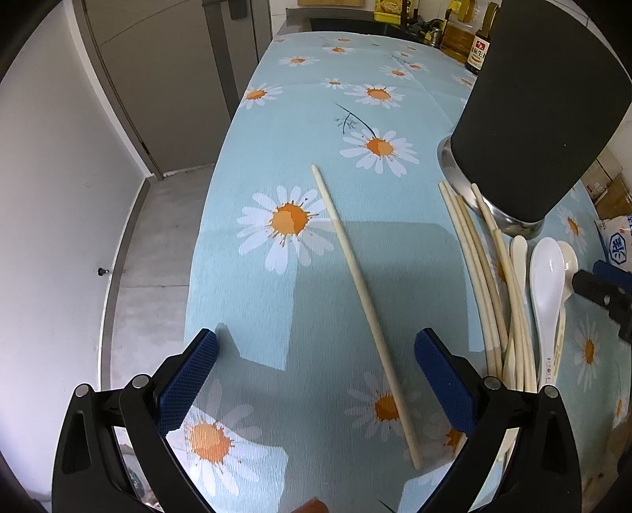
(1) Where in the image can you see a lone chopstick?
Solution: column 365, row 304
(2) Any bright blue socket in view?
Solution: No
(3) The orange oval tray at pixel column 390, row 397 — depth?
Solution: The camera can't see the orange oval tray from here.
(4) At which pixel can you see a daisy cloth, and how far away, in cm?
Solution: column 296, row 118, 18.9 centimetres
